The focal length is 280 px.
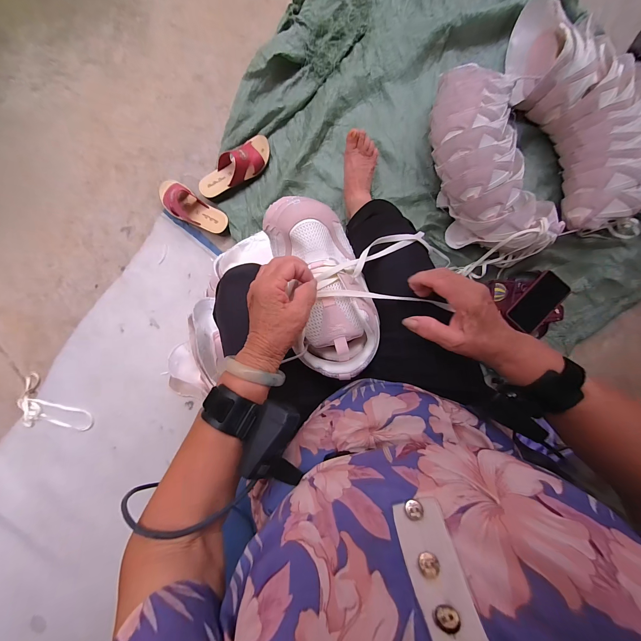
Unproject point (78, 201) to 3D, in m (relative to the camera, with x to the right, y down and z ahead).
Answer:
(-0.712, -0.352, 0.824)

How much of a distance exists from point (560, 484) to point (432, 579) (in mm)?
118

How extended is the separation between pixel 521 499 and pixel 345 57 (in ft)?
3.357

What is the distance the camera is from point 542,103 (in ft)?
2.190

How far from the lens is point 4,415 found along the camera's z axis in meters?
0.846

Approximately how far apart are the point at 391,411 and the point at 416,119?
835 mm

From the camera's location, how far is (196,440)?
26.8 centimetres

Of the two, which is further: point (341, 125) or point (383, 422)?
point (341, 125)

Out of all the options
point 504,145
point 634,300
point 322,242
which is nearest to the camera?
point 322,242

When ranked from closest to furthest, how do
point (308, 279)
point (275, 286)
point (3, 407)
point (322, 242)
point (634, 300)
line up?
point (275, 286)
point (308, 279)
point (322, 242)
point (634, 300)
point (3, 407)

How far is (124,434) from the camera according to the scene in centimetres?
80.7

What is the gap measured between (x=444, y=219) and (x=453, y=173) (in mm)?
116

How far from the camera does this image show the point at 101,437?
0.805 m

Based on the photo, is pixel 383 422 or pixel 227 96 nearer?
pixel 383 422

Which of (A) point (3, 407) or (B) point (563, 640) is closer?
(B) point (563, 640)

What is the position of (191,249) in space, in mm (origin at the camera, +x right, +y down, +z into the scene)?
(-364, -201, 789)

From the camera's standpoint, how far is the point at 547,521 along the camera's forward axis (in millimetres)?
177

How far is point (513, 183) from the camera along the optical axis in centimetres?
61.9

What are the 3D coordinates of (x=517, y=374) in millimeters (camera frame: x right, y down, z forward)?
(202, 55, 286)

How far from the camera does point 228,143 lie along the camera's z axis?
0.773 m

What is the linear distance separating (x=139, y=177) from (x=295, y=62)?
536mm

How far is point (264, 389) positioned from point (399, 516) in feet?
0.502

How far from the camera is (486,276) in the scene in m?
0.751
